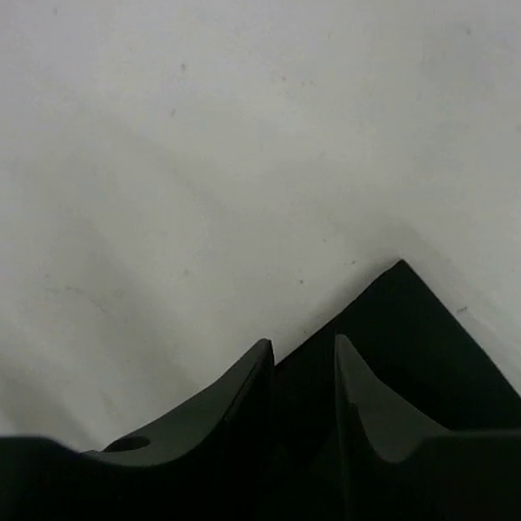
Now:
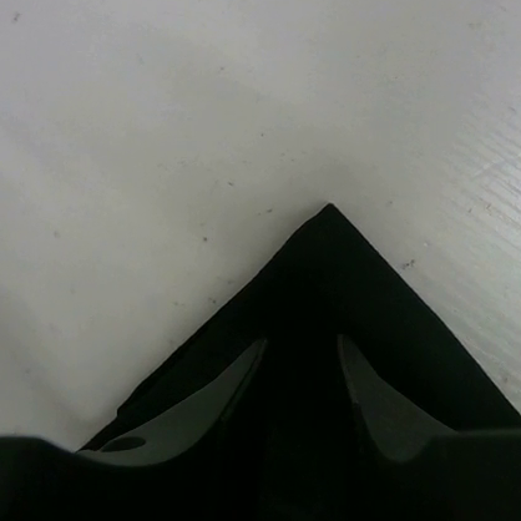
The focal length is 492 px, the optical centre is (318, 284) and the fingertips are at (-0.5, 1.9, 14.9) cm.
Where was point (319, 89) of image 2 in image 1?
[397, 172]
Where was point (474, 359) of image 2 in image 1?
[514, 389]
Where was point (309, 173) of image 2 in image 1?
[386, 235]
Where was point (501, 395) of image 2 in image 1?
out of view
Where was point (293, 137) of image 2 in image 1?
[375, 208]
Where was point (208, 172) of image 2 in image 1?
[307, 231]
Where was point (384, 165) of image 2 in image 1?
[445, 231]
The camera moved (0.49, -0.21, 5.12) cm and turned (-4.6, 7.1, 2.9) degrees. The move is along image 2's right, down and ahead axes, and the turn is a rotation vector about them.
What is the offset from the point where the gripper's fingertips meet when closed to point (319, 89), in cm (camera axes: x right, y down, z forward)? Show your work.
Match in image 1: (397, 172)
Lens distortion: small
With the camera's turn undone = (397, 172) rotated by (4.6, -7.1, -2.9) degrees = (330, 129)
Disparity in y = 129 - 89 = 40 px
Pixels from centre = 129 - 284 = -155 px
Depth = (focal length * move down - pixels from centre * move ahead) / disparity = (492 * (-0.21) - (-155) * 5.12) / 40 = (-103.32 - (-793.6)) / 40 = 690.28 / 40 = 17.3 cm
Right of the camera = (x - centre x) * depth / focal length = (319 - 318) * 17.3 / 492 = 0.0 cm
Down from the camera = (y - centre y) * depth / focal length = (89 - 284) * 17.3 / 492 = -6.9 cm
From the fingertips = (right, down, depth) - fingertips = (0.0, -6.9, 17.3) - (-0.5, 1.9, 14.9) = (0.5, -8.8, 2.4) cm
Between the fingers? no
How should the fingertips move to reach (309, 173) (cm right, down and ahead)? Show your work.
Match in image 1: (386, 235)
Lens distortion: small
With the camera's turn undone = (386, 235) rotated by (4.6, -7.1, -2.9) degrees = (321, 193)
Disparity in y = 193 - 173 = 20 px
Pixels from centre = 193 - 284 = -91 px
Depth = (focal length * move down - pixels from centre * move ahead) / disparity = (492 * (-0.21) - (-91) * 5.12) / 20 = (-103.32 - (-465.92)) / 20 = 362.6 / 20 = 18.1 cm
Right of the camera = (x - centre x) * depth / focal length = (309 - 318) * 18.1 / 492 = -0.3 cm
Down from the camera = (y - centre y) * depth / focal length = (173 - 284) * 18.1 / 492 = -4.1 cm
From the fingertips = (right, down, depth) - fingertips = (-0.3, -4.1, 18.1) - (-0.5, 1.9, 14.9) = (0.2, -6.0, 3.2) cm
Between the fingers? no
